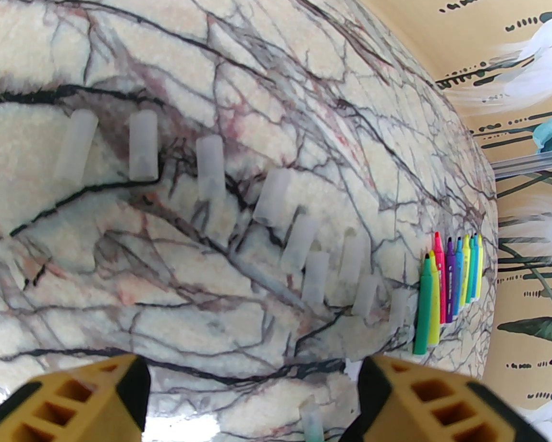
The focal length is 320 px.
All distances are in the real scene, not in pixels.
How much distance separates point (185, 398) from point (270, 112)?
0.646ft

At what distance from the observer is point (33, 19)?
114 millimetres

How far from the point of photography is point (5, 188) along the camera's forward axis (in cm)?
11.1

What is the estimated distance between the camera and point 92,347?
133mm

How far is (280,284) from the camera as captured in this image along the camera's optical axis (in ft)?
0.691

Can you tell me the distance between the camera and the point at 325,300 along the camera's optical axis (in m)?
0.237

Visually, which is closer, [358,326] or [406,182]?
[358,326]

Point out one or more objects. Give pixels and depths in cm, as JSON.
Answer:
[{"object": "uncapped pens", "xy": [448, 287], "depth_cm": 38.1}]

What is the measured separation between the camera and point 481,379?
60.0cm

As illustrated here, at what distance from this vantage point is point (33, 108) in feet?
0.395

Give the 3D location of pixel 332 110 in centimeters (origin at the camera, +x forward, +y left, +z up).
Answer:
(26.5, -5.0, 9.5)

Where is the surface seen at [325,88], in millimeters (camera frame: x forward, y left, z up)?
(263, -45, 116)

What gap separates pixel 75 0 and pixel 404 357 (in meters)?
0.436

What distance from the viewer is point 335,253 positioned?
24.8cm

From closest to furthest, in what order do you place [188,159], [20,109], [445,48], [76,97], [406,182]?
[20,109] → [76,97] → [188,159] → [406,182] → [445,48]

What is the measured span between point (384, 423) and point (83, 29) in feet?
0.760

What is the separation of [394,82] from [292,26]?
171mm

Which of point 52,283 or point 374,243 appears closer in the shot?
point 52,283
